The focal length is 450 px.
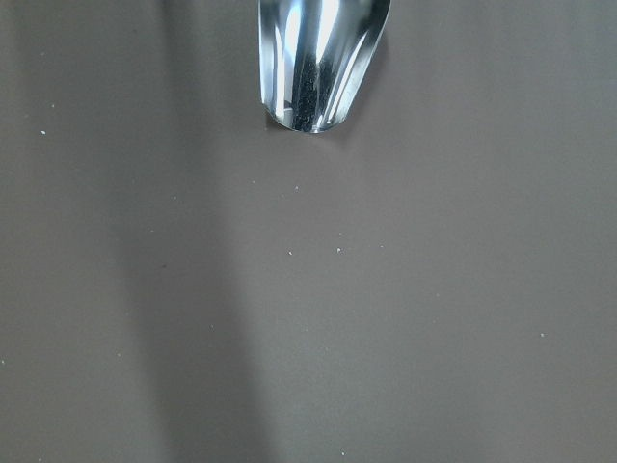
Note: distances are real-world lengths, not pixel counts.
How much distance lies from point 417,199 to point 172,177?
0.204m

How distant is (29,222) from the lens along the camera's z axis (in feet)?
1.207

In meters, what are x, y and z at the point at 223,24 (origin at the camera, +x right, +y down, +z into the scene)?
(-0.070, -0.166, 0.359)

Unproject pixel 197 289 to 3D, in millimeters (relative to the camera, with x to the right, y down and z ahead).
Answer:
(-94, 50, 374)

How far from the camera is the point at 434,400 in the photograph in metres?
0.383

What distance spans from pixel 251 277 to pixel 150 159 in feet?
0.417

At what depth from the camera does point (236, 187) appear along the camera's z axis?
1.209 ft

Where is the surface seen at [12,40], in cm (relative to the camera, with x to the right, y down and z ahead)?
(-24.0, -15.3, 35.8)

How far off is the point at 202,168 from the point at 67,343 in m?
0.187

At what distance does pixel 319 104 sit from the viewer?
346 millimetres

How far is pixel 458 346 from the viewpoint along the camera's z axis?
14.97 inches

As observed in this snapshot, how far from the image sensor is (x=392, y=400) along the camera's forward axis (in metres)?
0.383

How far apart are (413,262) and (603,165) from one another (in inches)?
7.02

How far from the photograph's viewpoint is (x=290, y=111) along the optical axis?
13.75 inches

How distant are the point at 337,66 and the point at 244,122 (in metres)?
0.087

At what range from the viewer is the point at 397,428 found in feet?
1.262

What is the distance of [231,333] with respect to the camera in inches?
14.84

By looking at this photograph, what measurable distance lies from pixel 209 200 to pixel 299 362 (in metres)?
0.156
